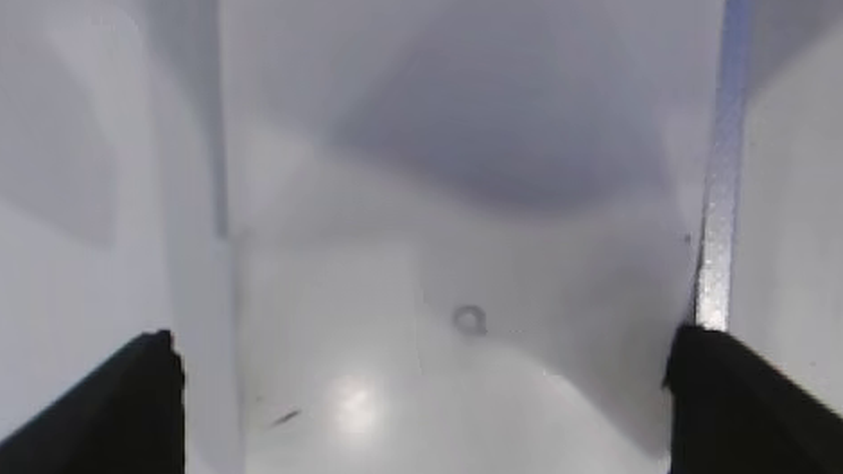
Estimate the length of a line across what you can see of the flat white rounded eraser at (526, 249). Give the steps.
Actual size ≈ 6.2 cm
Endpoints: (235, 249), (696, 249)
Size in the image = 696 − 235 = 461 px
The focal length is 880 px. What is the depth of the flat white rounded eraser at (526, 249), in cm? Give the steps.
Distance from the camera = focal length × actual size / size in the image = 880 × 6.2 / 461 = 11.8 cm
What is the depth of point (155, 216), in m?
0.15
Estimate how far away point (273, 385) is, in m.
0.12
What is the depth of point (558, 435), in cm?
12.8
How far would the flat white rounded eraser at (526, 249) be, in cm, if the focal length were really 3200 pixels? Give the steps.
Distance from the camera = focal length × actual size / size in the image = 3200 × 6.2 / 461 = 43.0 cm
